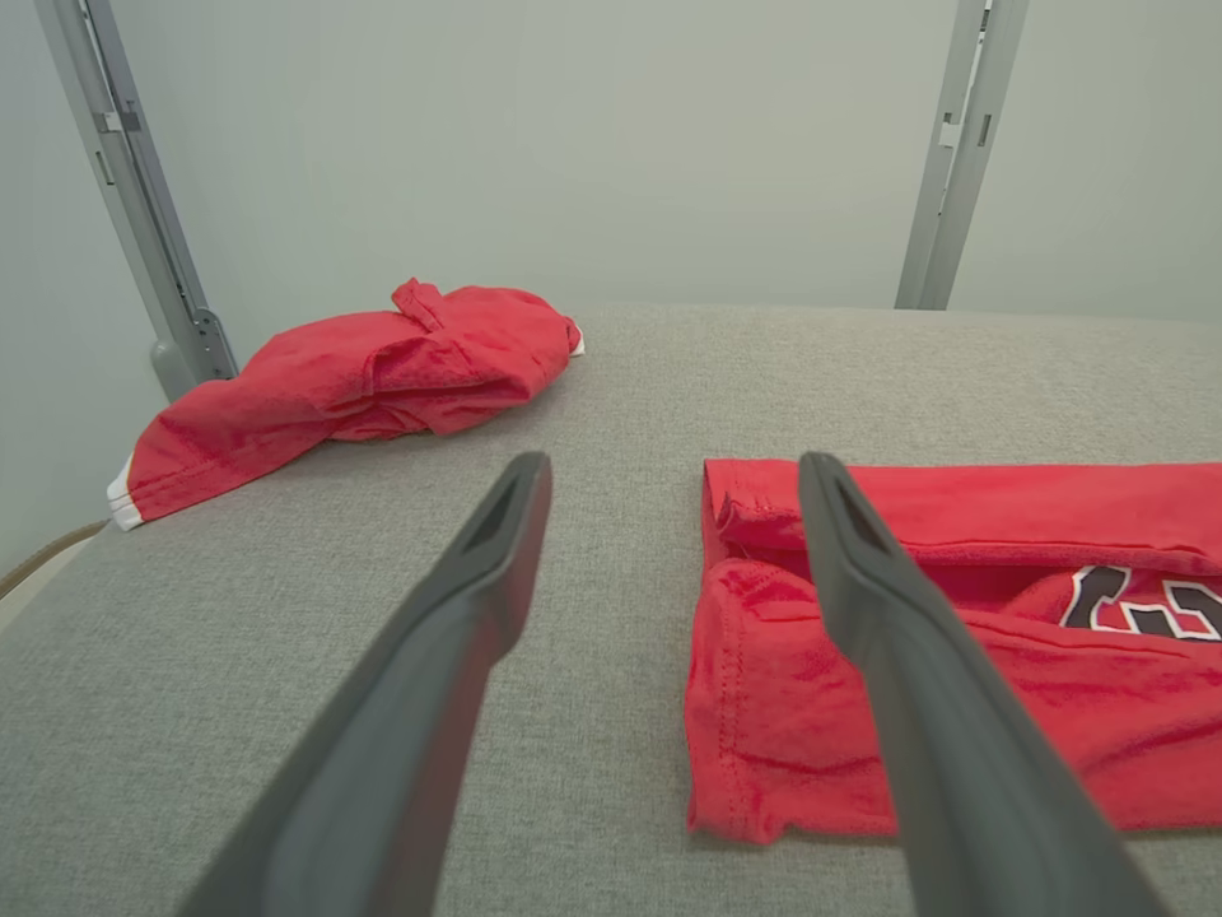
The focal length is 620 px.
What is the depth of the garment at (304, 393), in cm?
32.8
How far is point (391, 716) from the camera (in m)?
0.062
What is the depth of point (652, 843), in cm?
19.4
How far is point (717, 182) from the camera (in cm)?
77.9
